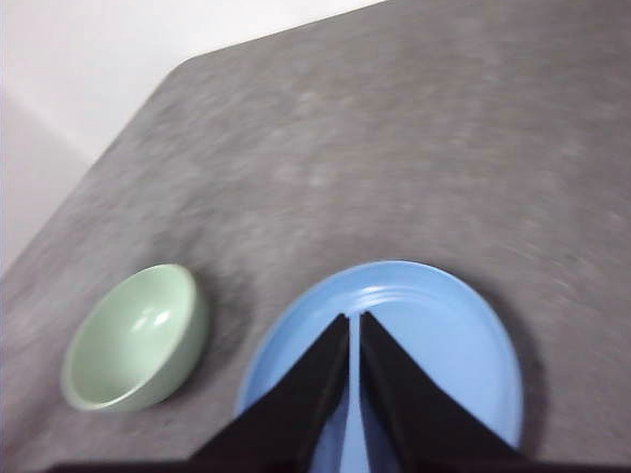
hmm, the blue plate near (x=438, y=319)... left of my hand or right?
right

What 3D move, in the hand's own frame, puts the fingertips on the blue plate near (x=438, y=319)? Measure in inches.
right: 2.4 in / down: 5.0 in / forward: 7.7 in

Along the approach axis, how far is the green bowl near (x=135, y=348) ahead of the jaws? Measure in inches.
11.8 in

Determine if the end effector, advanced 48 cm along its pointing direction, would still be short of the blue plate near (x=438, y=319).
no

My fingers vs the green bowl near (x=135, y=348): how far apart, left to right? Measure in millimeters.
left: 215 mm

